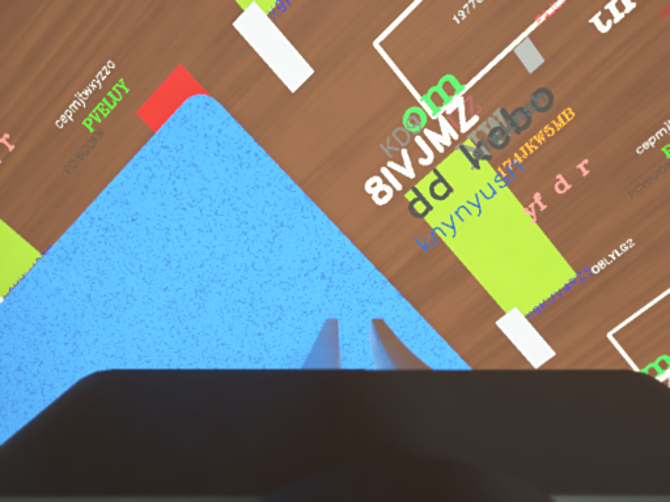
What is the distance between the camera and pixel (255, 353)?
Roughly 238 millimeters.

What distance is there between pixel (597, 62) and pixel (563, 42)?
Roughly 22 millimeters.

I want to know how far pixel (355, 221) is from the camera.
Roughly 218 millimeters.

